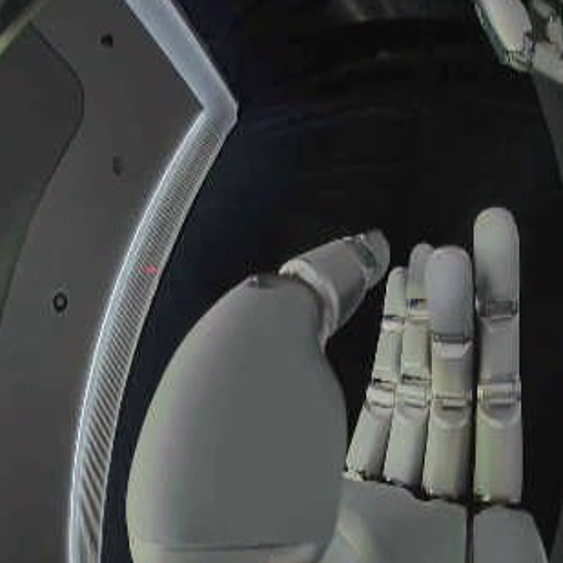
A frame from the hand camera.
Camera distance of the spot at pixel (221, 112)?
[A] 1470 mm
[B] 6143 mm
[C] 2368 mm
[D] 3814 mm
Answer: [A] 1470 mm
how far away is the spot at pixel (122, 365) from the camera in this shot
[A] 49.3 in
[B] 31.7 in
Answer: [A] 49.3 in
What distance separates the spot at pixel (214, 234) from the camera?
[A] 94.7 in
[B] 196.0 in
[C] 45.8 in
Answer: [C] 45.8 in
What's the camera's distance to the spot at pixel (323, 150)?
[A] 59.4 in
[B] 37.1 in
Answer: [B] 37.1 in
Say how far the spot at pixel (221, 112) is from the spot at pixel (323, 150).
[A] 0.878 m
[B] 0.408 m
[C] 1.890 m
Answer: [A] 0.878 m
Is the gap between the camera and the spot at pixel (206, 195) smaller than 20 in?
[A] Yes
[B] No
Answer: [B] No
